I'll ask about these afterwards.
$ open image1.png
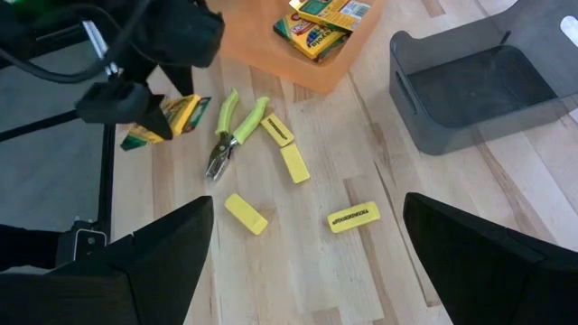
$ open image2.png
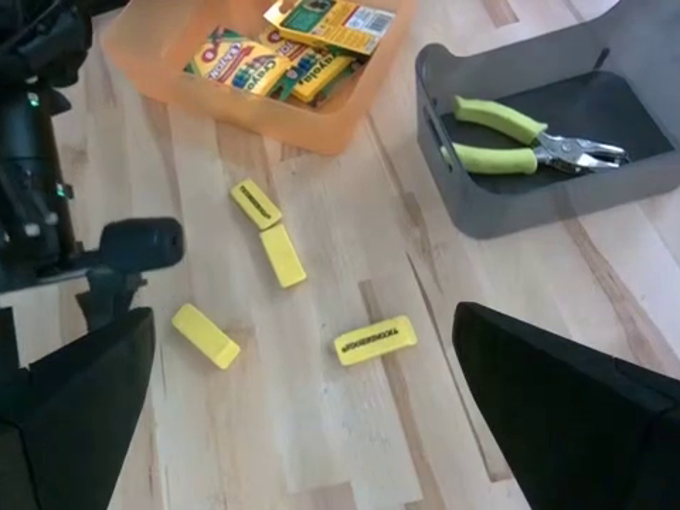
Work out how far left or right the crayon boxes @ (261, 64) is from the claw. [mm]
My estimate is 22 mm to the left.
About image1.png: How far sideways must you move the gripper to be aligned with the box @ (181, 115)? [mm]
I'd say 140 mm to the left.
